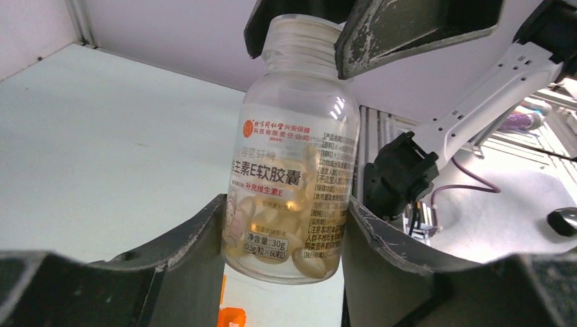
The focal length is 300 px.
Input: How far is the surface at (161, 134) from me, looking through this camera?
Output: It's 56.0 cm away.
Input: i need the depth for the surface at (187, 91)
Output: Roughly 66.7 cm from the viewpoint.
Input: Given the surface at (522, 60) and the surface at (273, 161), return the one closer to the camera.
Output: Pretty sure it's the surface at (273, 161).
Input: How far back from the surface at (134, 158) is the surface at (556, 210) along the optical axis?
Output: Looks like 8.0 cm.
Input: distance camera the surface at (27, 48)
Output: That's 62.6 cm.
